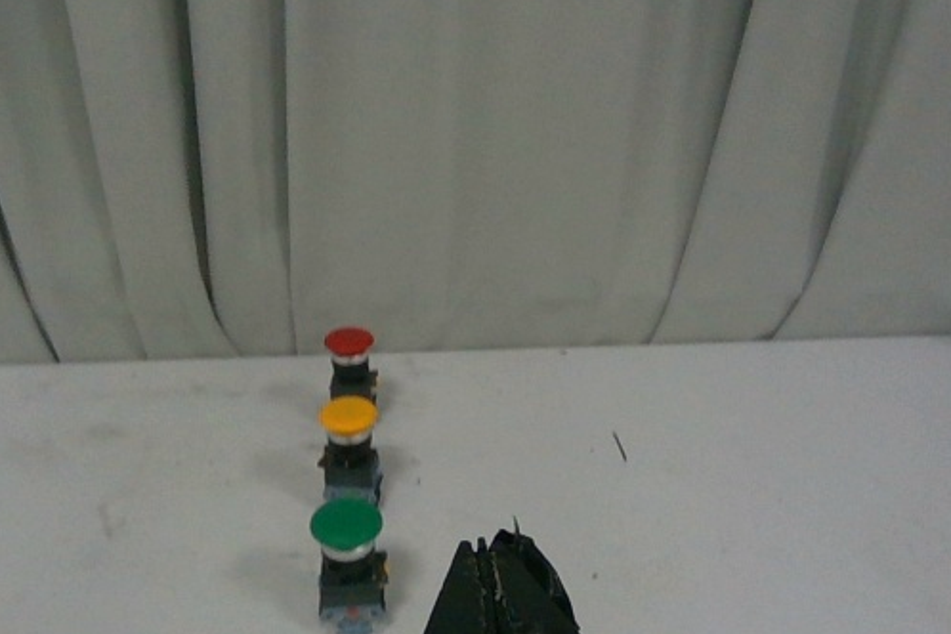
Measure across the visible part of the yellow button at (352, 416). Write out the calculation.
Real span: about 3.7 cm
Opposite edges: (319, 416), (377, 416)
Apparent span = 377 - 319 = 58 px
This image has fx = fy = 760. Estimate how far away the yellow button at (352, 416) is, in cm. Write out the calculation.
Depth = focal length * real span / apparent span = 760 * 3.7 / 58 = 48.5 cm
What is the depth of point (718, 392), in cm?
63.7
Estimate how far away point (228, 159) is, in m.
0.589
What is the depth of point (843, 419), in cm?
59.8
